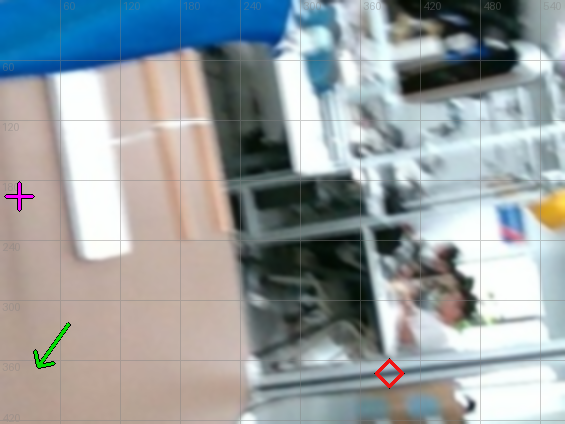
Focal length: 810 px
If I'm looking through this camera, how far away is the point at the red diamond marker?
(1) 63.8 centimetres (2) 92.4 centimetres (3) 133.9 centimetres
3
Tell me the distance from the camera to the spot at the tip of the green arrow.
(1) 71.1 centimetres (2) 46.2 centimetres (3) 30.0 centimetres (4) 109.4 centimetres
1
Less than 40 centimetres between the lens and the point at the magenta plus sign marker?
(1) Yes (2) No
2
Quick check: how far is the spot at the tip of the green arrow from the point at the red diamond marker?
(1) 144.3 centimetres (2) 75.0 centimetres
2
